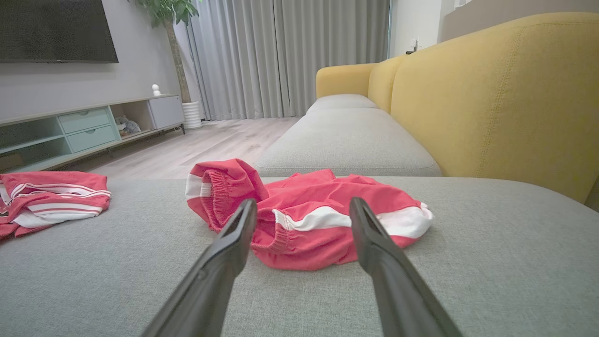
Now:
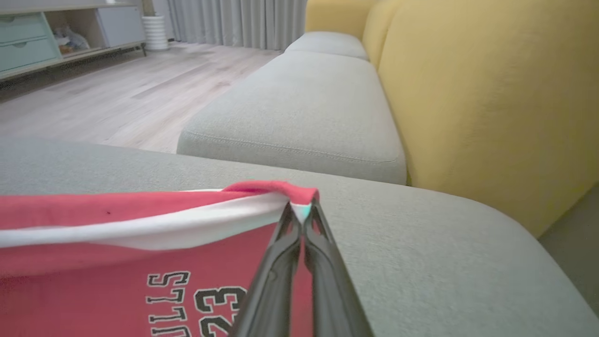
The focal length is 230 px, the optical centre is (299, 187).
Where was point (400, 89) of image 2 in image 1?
[417, 121]
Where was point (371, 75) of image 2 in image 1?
[388, 116]
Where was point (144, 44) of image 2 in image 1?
[182, 124]
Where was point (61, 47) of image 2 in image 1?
[119, 131]
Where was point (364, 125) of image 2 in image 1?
[398, 146]
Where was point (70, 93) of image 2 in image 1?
[128, 167]
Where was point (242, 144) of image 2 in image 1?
[305, 170]
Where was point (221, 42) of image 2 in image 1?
[244, 116]
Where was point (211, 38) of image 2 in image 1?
[236, 114]
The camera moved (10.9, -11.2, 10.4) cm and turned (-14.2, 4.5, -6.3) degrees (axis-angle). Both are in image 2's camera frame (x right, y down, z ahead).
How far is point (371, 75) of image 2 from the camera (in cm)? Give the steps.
In image 1: (388, 116)
Lens distortion: small
Without the rotation = (388, 116) rotated by (14.2, -4.5, 6.3) degrees = (387, 61)
Disparity in x = 387 - 371 = 16 px
Pixels from centre = 387 - 299 = 88 px
Depth = (focal length × move right - pixels from centre × move ahead) / disparity = (230 × 10.9 - 88 × 10.4) / 16 = (2507 - 915.2) / 16 = 1591.8 / 16 = 99.5 cm
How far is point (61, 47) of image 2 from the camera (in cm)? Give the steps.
In image 1: (119, 131)
Lens distortion: too large to triangulate
Estimated depth ≈ 178.5 cm
